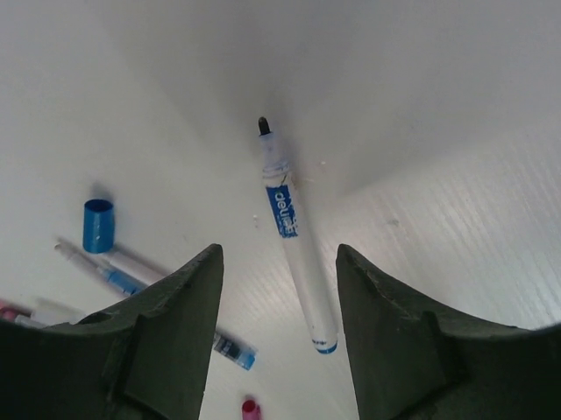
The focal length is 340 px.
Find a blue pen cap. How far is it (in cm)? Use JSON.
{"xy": [98, 240], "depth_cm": 20.2}
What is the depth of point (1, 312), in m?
0.265
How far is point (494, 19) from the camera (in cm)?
12.7
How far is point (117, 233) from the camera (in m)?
0.211
